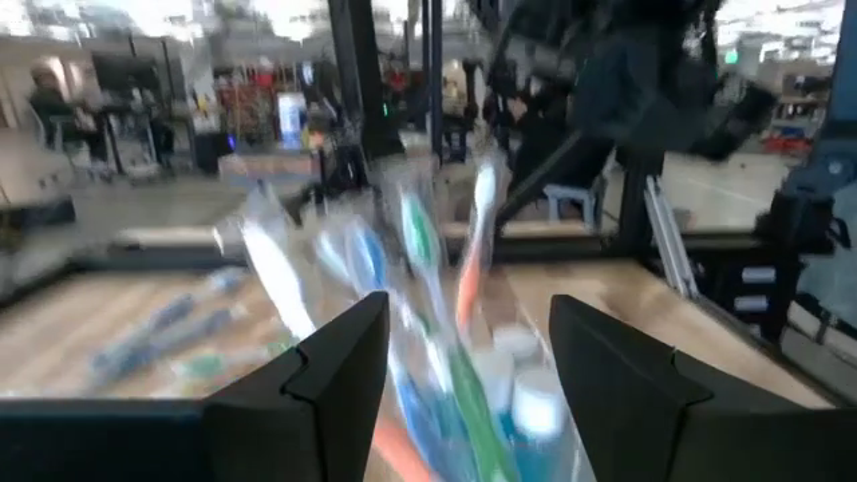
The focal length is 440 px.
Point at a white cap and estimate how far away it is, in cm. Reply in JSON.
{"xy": [540, 409], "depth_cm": 17.9}
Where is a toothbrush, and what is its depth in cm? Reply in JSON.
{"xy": [486, 178], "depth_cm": 30.1}
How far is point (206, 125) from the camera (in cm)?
425.4
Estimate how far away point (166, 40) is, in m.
4.021
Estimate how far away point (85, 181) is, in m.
4.175
